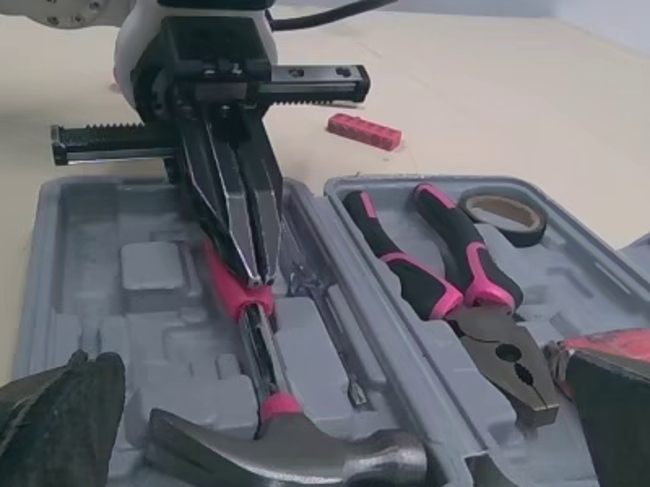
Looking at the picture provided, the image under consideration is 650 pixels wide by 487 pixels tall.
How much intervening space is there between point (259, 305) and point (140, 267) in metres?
0.050

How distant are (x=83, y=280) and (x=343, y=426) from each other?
0.397 feet

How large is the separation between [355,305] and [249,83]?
0.298 feet

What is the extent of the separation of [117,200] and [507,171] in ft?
0.826

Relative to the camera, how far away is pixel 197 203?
0.232m

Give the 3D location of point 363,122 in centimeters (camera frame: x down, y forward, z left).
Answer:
(-8.1, 44.9, -2.6)

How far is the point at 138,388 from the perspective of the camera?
0.196 meters

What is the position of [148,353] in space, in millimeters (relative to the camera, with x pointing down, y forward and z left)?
(37, 214, 59)

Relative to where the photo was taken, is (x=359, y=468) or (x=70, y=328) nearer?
(x=359, y=468)

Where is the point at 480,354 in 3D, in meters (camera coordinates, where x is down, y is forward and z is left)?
(0.039, 0.227, -0.055)

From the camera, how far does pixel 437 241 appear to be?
30.4 centimetres

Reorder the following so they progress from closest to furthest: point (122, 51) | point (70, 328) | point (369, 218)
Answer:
point (70, 328)
point (122, 51)
point (369, 218)

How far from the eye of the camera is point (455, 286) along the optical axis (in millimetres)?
268

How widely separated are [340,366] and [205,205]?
0.073 metres

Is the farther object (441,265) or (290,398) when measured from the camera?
(441,265)

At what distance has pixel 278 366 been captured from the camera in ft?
0.672

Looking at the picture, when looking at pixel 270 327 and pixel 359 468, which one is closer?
pixel 359 468

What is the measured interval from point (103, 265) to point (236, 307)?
0.070 metres

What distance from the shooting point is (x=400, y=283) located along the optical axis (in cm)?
26.3

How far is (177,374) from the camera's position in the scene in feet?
0.680

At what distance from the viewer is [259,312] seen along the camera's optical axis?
220 mm

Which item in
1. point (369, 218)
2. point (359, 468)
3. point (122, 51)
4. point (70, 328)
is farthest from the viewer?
point (369, 218)

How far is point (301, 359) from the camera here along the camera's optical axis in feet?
0.700
